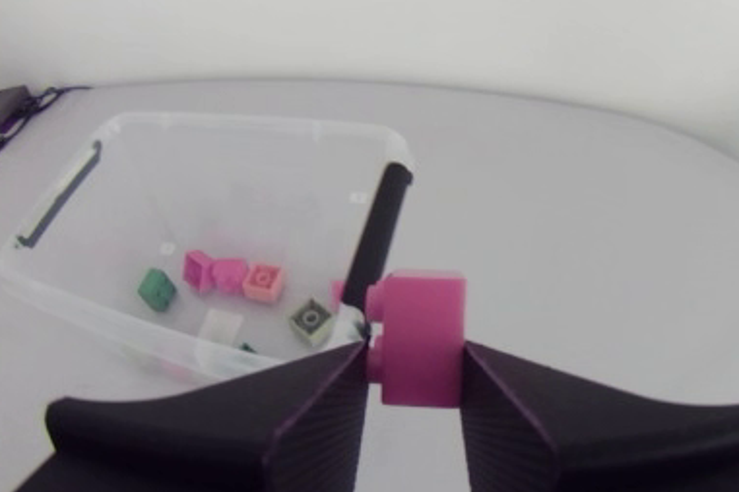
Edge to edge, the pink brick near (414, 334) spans 2.1 cm.
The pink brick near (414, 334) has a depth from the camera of 10.5 cm.
